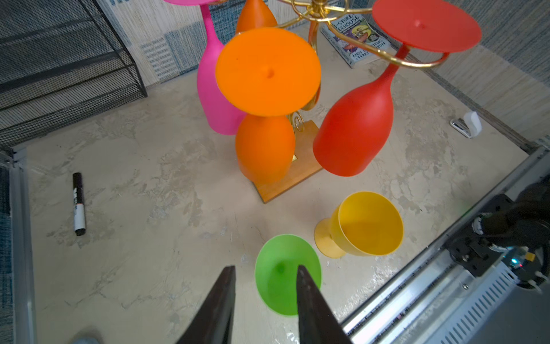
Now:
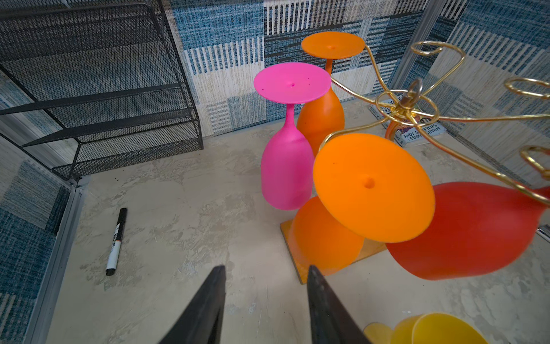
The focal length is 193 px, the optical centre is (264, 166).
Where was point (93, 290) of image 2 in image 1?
[68, 250]
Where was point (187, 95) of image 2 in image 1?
[110, 34]
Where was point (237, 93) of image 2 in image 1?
[174, 26]
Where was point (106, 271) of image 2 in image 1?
[76, 232]
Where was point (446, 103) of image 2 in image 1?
hidden
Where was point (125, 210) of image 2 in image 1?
[78, 174]
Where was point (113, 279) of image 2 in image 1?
[86, 237]
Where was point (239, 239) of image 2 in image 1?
[203, 179]
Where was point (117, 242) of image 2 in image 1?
[79, 205]
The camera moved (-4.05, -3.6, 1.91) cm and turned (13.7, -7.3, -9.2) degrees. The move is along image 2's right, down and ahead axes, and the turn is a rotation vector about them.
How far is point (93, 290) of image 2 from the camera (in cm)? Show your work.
In image 1: (68, 250)
Lens distortion: small, but non-square pixels can throw off triangulation
Depth by eye ≈ 38.7 cm
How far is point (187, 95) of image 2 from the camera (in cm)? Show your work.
In image 1: (110, 34)
Lens distortion: small, but non-square pixels can throw off triangulation
Depth by eye ≈ 53.8 cm
